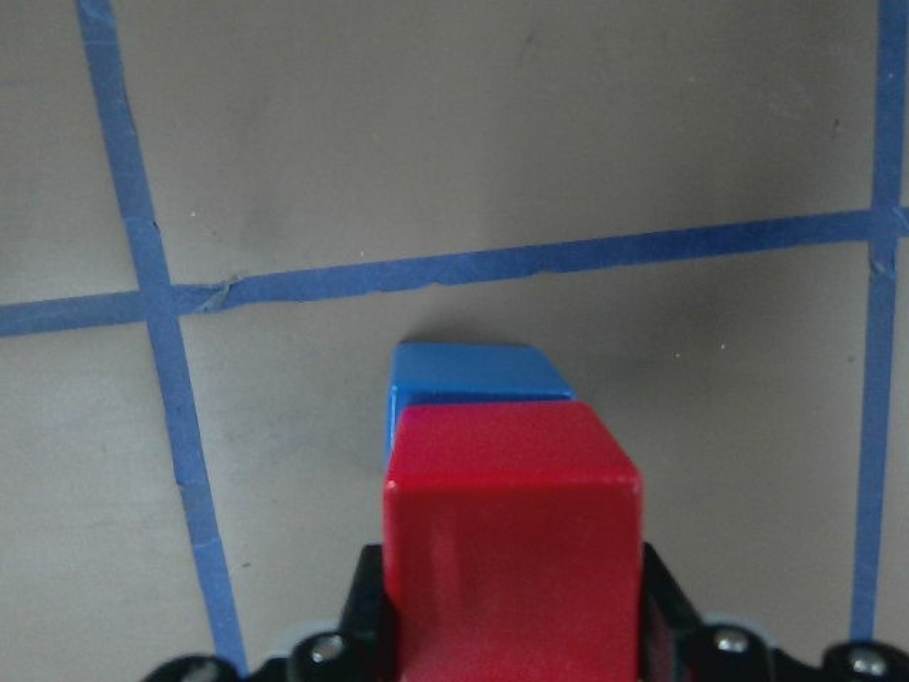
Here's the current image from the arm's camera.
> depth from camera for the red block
approximately 12.7 cm
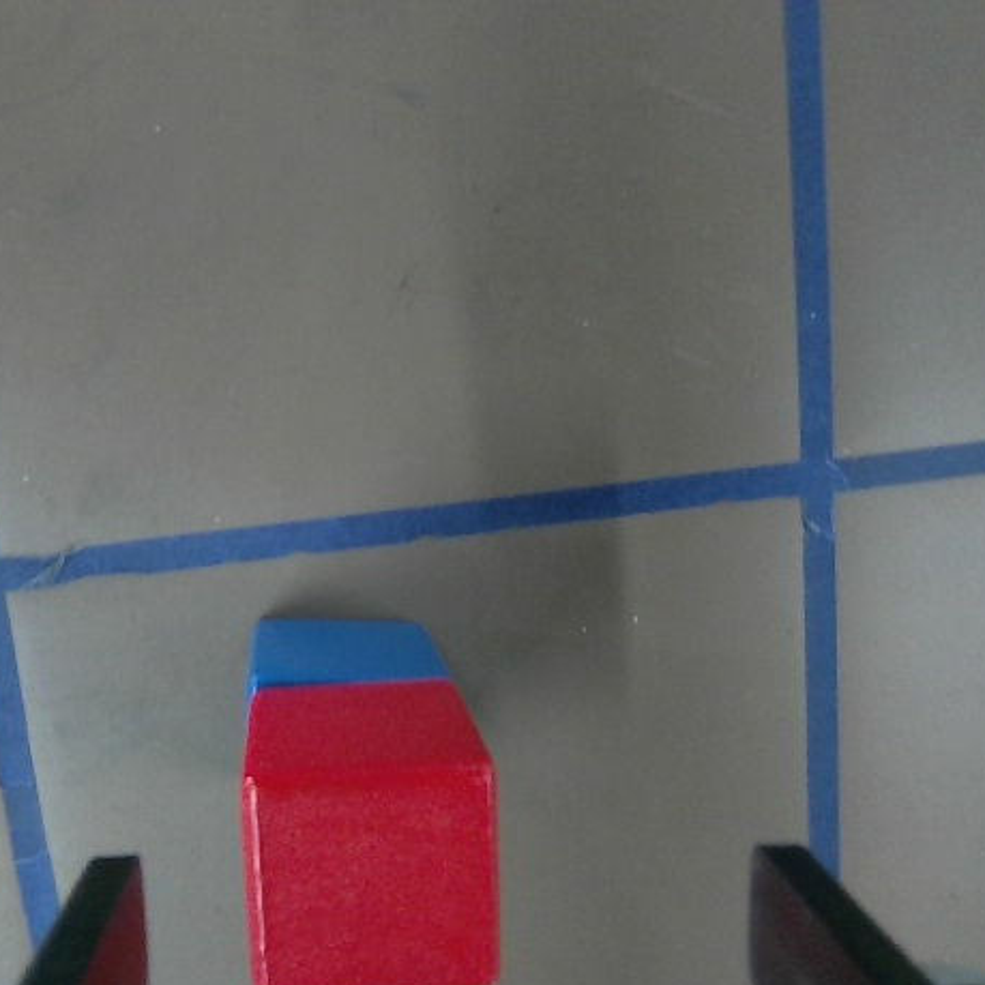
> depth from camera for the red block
approximately 19.4 cm
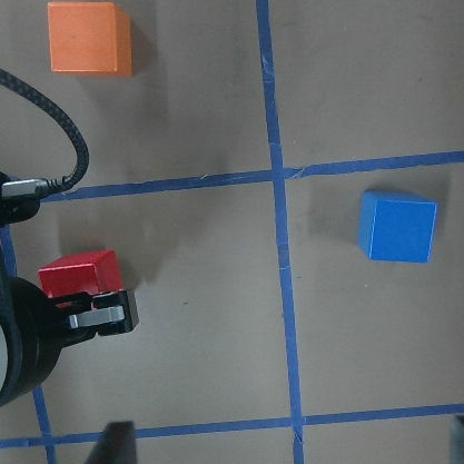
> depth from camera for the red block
approximately 40.8 cm
